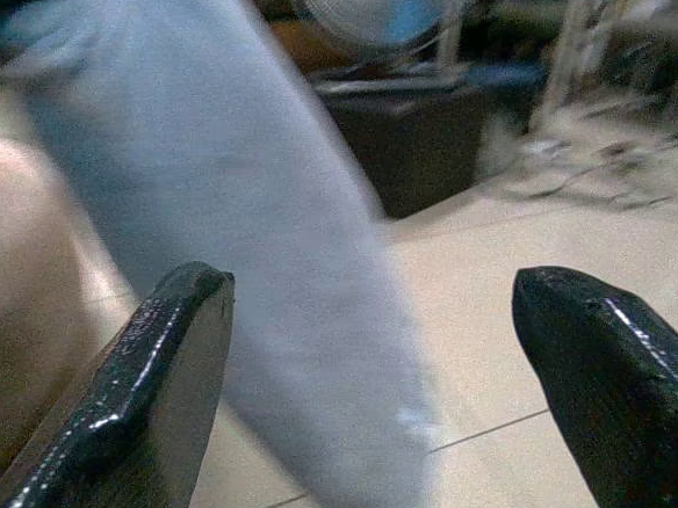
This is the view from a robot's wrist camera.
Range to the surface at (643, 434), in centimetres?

Approximately 6.3 centimetres

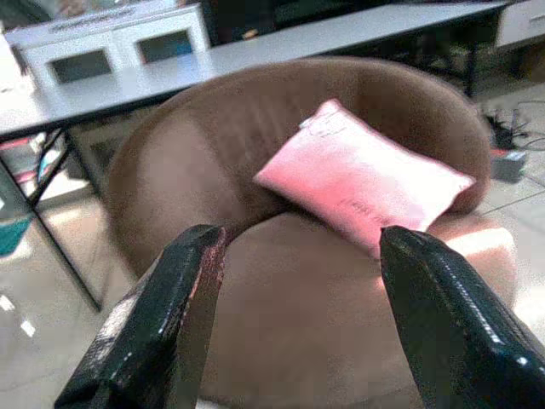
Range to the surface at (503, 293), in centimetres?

Approximately 62.3 centimetres

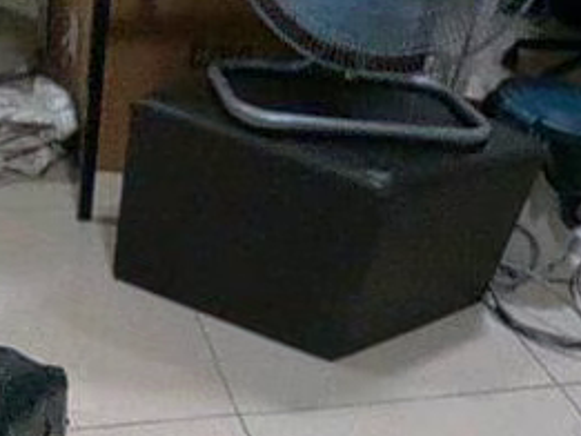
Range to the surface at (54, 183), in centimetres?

Approximately 153.1 centimetres

